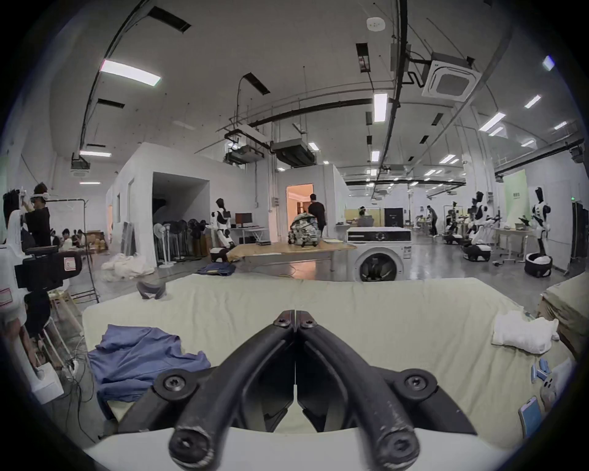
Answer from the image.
the spot at [399, 237] further from lens than the spot at [206, 254]
1) No
2) Yes
1) No
how far behind the spot at [225, 260], depth-wise, is the spot at [209, 219]?
1) 0.2m
2) 0.6m
3) 0.4m
4) 1.0m
4) 1.0m
Estimate, in the real 3D scene, the distance from the spot at [247, 327] to the spot at [399, 237].
1) 1.3m
2) 2.2m
1) 1.3m
